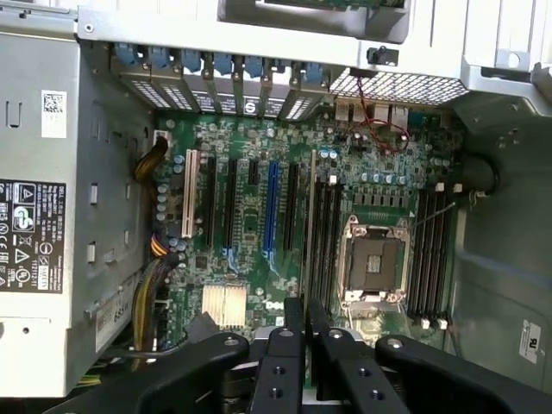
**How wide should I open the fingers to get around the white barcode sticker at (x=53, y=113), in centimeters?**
1.3 centimeters

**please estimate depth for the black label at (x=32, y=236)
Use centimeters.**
19.3 centimeters

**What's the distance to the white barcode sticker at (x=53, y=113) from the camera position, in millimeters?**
189 millimeters

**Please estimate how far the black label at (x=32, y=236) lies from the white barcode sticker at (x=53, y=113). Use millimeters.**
71 millimeters

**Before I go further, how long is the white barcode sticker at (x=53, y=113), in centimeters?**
2.6 centimeters

